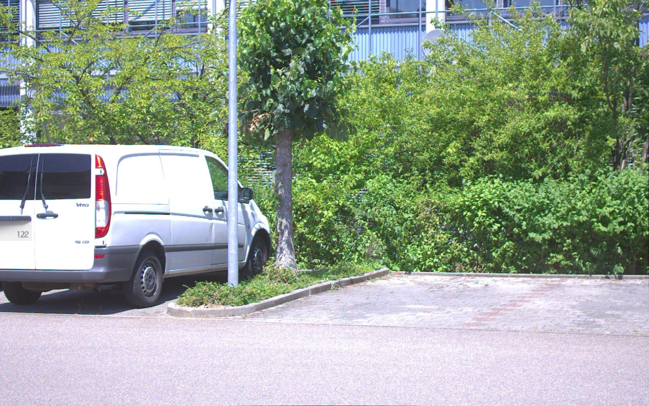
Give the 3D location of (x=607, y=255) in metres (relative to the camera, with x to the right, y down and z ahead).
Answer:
(3.90, 0.77, 15.82)

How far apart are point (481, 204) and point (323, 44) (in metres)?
3.79

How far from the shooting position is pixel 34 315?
1292cm

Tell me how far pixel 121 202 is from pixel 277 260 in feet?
8.35

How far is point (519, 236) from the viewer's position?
1656 cm

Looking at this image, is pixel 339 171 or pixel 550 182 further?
pixel 339 171

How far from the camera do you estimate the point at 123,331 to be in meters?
11.7

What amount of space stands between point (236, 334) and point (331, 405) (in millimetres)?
3371

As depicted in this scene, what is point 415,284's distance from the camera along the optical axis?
15.7m

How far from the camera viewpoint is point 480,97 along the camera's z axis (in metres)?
17.1

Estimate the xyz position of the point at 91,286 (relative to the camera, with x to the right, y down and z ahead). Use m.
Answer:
(-2.57, 0.96, 12.92)

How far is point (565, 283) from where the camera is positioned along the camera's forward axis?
50.3 ft

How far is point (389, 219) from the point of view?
17239 mm

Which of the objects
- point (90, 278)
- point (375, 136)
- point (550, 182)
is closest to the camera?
point (90, 278)

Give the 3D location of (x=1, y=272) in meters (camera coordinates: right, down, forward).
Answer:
(-3.60, 0.82, 13.00)

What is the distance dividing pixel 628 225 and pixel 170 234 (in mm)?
6170

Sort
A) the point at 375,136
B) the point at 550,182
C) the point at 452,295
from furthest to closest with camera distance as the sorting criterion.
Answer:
the point at 375,136 → the point at 550,182 → the point at 452,295

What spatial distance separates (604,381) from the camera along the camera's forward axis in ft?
28.1

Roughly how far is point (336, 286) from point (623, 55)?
535cm

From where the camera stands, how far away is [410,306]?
13.1 meters

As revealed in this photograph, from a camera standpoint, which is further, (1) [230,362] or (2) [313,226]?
(2) [313,226]

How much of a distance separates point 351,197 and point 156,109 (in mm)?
5754

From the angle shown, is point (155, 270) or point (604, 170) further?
point (604, 170)
